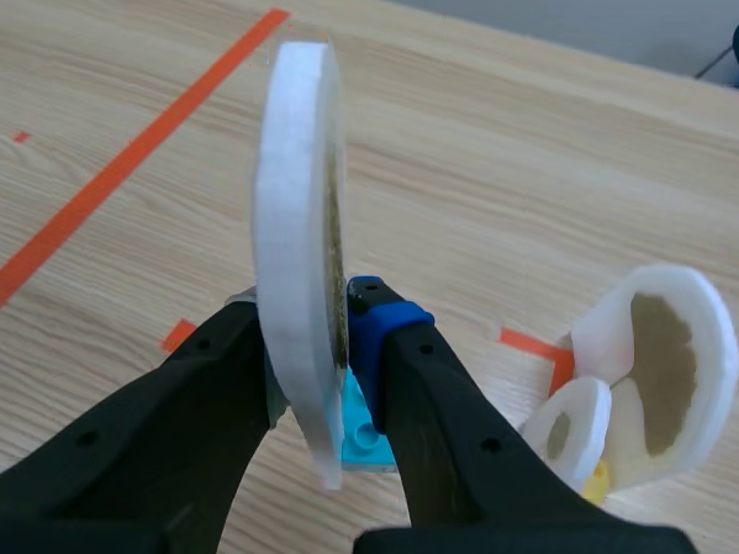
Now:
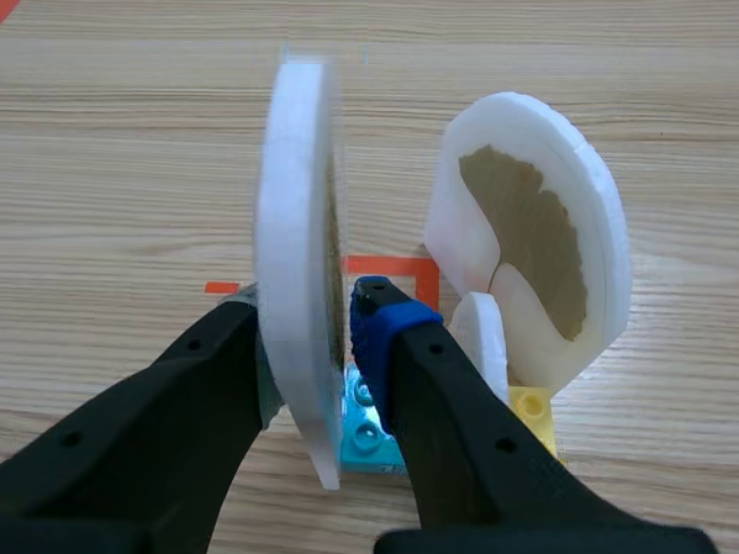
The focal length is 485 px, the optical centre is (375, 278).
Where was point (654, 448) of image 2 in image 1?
out of view
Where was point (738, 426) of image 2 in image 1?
out of view
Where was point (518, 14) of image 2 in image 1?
[681, 157]
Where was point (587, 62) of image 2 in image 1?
[734, 218]
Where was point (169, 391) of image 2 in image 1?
on the gripper
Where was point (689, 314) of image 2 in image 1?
out of view
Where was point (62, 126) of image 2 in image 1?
hidden
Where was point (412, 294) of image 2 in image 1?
[550, 375]
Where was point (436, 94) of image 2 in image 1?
[597, 211]
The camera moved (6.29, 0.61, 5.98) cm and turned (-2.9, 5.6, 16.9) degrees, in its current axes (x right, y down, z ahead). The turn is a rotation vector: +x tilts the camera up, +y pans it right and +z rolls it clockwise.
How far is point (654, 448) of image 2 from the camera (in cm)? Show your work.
Same point in image 1: out of view, so can't triangulate
Estimated depth ≈ 17.8 cm
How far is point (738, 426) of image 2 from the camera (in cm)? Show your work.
Same point in image 1: out of view, so can't triangulate
Estimated depth ≈ 18.1 cm
